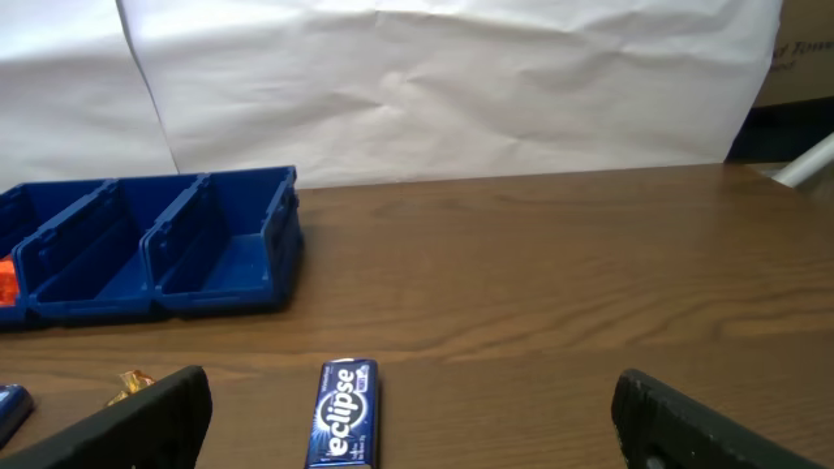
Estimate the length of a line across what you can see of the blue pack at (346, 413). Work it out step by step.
Actual size ≈ 3.9 cm
Edge pixels: (314, 412), (378, 414)
Size in the image = √((378 - 314)² + (414 - 412)²) = 64 px
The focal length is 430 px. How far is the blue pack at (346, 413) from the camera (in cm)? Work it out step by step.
Distance from the camera = focal length · actual size / size in the image = 430 · 3.9 / 64 = 26.2 cm
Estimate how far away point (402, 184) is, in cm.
62.6
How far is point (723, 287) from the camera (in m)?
0.39
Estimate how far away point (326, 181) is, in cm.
61.8
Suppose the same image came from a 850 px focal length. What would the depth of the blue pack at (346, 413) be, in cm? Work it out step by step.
Distance from the camera = focal length · actual size / size in the image = 850 · 3.9 / 64 = 51.8 cm
